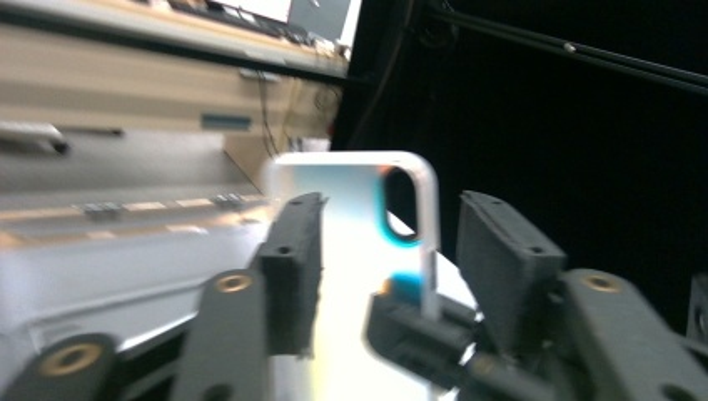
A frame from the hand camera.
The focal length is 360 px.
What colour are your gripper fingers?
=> They are dark grey, nearly black.
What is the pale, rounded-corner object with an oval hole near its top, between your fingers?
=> It looks like a phone case.
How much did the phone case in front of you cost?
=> I can't tell what it cost from the photo.
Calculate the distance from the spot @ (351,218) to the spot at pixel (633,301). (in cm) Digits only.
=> 9.7
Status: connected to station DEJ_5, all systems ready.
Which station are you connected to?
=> DEJ_5
